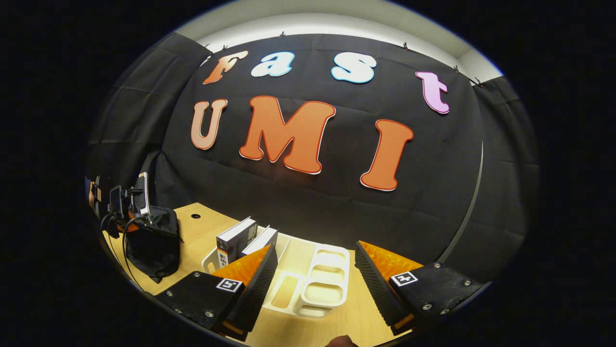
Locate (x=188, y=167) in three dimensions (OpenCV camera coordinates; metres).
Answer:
(-0.725, -0.067, 0.727)

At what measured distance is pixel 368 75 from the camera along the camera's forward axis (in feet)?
1.492

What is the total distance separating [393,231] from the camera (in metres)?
0.571

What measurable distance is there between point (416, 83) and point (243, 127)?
79.2 centimetres

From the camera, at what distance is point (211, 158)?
66.9 cm

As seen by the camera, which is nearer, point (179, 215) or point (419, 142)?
point (419, 142)

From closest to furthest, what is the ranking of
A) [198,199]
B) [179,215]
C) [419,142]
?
1. [419,142]
2. [179,215]
3. [198,199]

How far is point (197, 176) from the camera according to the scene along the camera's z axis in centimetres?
72.4

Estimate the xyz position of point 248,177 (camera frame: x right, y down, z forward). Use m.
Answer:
(-0.268, -0.003, 0.647)

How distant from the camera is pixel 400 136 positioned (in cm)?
48.2

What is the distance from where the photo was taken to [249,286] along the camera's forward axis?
7.1 centimetres

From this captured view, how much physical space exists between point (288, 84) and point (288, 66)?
119mm

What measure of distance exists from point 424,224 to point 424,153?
361 mm

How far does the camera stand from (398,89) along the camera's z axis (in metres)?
0.442

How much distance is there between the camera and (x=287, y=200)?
63.5 cm

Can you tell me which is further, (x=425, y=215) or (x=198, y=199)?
(x=198, y=199)

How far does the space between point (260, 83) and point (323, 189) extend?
23.66 inches

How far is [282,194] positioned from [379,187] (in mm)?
389

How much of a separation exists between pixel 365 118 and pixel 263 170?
0.466 meters

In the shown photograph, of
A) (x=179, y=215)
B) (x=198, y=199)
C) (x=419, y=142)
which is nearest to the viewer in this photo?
(x=419, y=142)

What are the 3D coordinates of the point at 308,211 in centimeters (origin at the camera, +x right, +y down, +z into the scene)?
(0.0, 15.8, 62.7)

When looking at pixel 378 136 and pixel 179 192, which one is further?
pixel 179 192

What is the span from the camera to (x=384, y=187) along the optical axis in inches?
21.21
